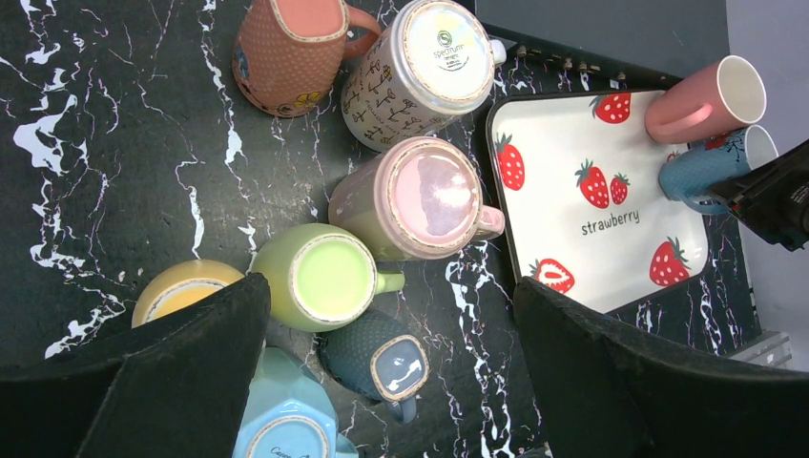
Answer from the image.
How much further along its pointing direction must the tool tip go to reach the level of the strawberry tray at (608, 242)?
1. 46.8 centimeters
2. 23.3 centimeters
2. 23.3 centimeters

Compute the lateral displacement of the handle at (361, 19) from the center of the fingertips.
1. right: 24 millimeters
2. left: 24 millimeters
2. left: 24 millimeters

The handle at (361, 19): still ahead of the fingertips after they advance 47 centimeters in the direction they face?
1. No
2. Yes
1. No

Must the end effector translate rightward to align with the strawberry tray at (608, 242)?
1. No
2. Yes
2. Yes

